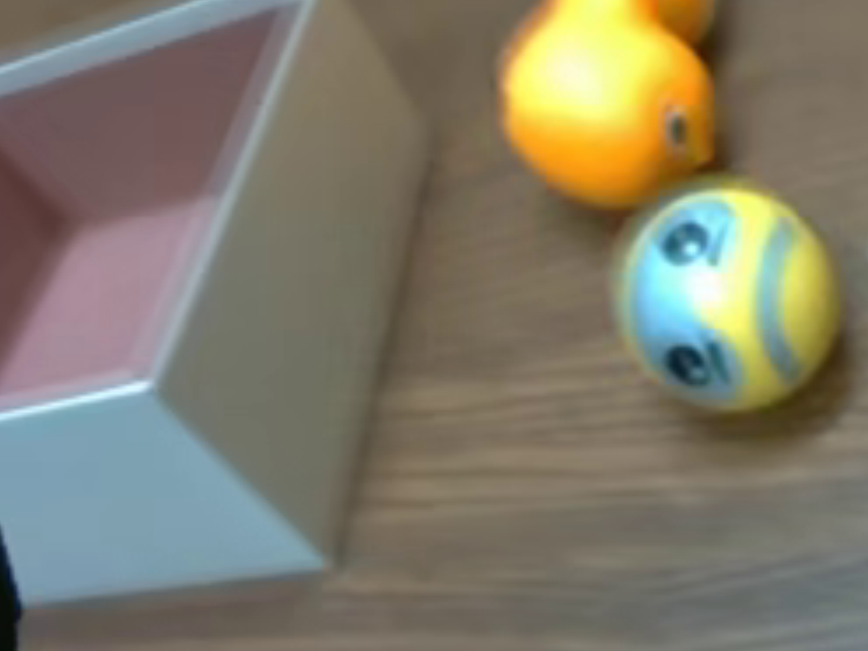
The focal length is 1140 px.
Question: How wide does the hand have to open to take the yellow ball?
a: 5.9 cm b: 3.5 cm
Answer: a

Question: Farther one, the orange toy at pixel column 603, row 75 or the yellow ball?
a: the orange toy b: the yellow ball
Answer: a

